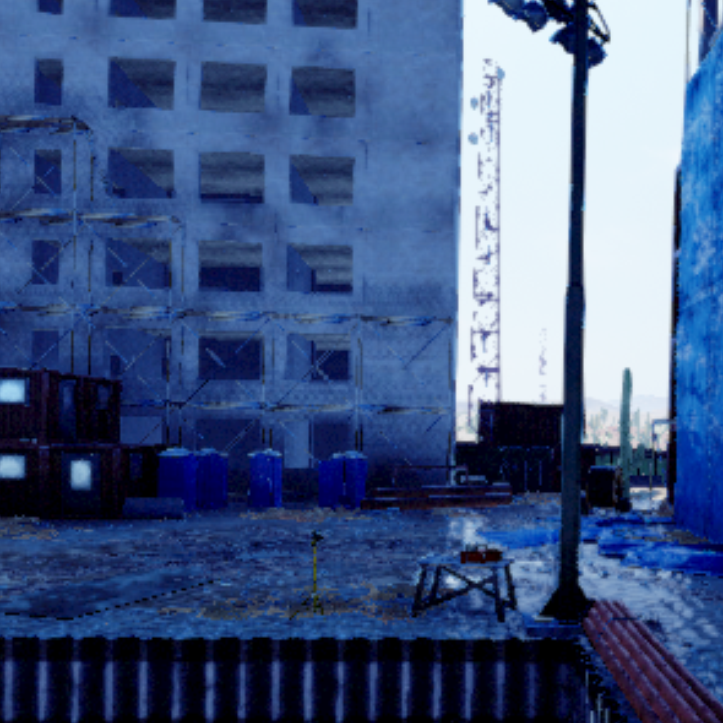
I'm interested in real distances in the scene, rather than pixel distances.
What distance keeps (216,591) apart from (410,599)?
12.9 ft

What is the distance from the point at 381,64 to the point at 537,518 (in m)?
22.2

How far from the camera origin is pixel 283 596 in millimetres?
15525

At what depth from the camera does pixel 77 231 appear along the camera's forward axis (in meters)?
38.8

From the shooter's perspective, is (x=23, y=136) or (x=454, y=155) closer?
(x=454, y=155)

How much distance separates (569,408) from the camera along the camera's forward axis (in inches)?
500

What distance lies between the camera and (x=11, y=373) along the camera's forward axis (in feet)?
98.7

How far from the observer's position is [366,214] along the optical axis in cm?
3721

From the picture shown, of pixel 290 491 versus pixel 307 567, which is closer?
pixel 307 567

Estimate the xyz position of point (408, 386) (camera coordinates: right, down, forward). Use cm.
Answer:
(239, 127, 3623)

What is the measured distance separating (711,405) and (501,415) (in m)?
21.6

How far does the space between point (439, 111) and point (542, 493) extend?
1966cm

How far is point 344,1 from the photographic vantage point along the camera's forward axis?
41103 millimetres

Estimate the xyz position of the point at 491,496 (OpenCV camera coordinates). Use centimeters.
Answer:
(578, 595, 3326)

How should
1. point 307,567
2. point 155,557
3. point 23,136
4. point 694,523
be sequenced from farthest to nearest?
point 23,136 → point 694,523 → point 155,557 → point 307,567

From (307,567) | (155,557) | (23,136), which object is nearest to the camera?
(307,567)

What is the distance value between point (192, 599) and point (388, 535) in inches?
408

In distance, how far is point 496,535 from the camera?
80.0 ft

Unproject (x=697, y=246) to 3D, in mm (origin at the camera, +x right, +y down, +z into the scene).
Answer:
(11497, -3896, 25563)

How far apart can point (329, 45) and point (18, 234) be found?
16.2 metres

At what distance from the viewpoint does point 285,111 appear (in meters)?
38.2

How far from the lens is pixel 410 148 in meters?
37.2

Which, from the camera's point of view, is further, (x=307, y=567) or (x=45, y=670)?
(x=307, y=567)
